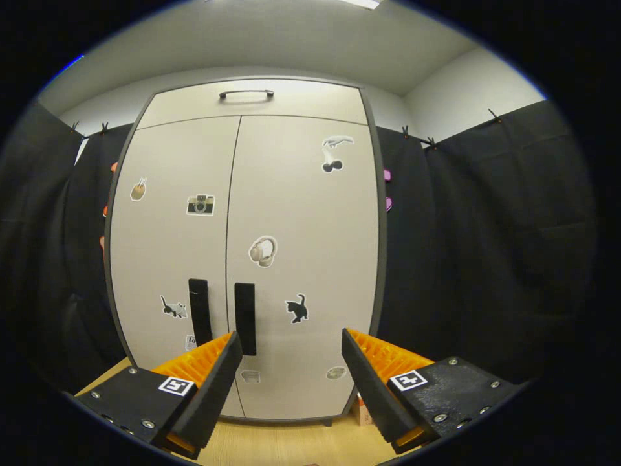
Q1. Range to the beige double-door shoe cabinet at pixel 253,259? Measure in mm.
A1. 320

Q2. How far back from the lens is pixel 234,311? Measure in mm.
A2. 309

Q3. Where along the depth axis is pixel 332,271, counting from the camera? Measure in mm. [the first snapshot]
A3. 340

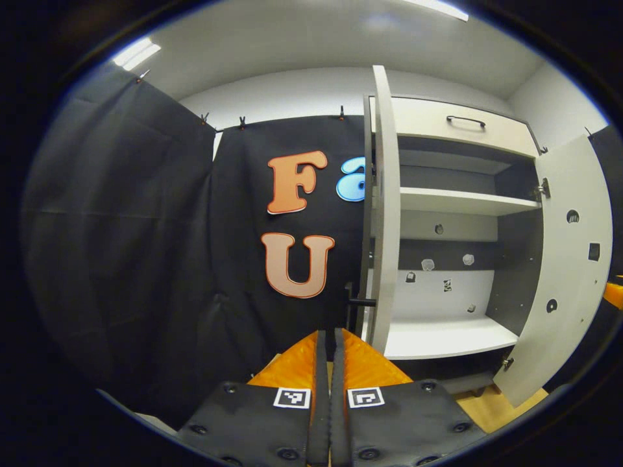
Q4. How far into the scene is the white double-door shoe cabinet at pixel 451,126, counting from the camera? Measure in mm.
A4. 250

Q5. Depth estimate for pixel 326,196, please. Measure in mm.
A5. 686

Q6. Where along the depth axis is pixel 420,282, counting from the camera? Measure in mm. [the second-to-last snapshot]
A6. 933

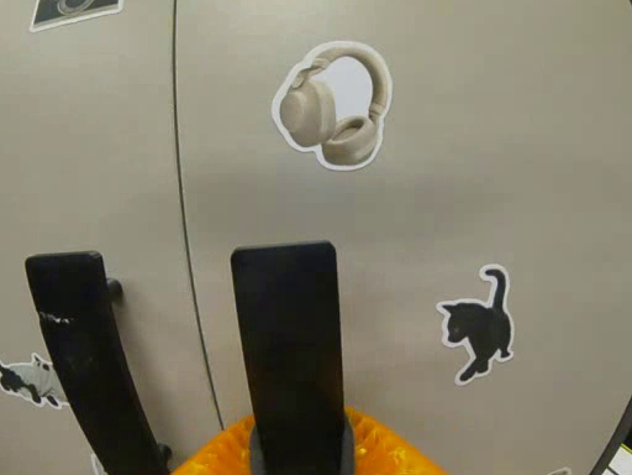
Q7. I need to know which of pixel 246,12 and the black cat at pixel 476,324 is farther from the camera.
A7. black cat at pixel 476,324

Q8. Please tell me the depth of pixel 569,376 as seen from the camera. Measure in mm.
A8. 178

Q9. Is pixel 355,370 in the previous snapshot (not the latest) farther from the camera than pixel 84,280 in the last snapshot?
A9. no

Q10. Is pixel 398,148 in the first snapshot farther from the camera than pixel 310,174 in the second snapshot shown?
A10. yes

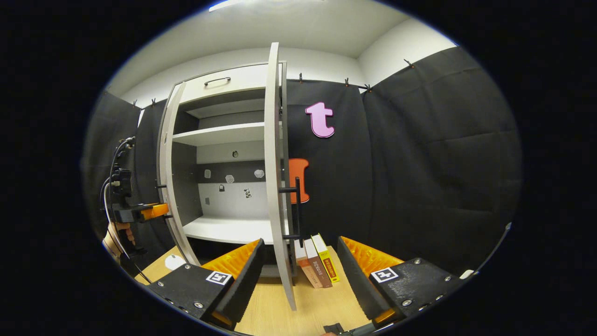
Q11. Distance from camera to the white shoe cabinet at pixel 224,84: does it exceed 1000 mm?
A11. no

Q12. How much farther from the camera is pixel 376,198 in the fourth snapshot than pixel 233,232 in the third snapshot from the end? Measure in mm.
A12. 249

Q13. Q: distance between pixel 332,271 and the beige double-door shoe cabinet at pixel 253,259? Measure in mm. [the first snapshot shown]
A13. 131

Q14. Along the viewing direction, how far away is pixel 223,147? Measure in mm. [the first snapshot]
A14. 325

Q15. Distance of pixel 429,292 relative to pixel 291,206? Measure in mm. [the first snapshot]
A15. 992

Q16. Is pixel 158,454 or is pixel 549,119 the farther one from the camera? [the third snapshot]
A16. pixel 549,119

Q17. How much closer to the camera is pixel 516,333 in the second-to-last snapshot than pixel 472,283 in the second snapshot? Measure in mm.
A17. 285

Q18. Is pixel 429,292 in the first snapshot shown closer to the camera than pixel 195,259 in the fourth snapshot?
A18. no

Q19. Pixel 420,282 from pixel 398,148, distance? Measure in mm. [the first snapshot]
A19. 824

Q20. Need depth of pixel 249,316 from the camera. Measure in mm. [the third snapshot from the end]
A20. 788

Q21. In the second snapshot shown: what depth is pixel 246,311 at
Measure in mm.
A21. 789

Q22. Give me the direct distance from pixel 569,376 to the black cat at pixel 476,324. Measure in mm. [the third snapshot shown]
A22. 85

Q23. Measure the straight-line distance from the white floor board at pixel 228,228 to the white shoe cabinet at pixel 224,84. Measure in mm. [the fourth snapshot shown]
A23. 689

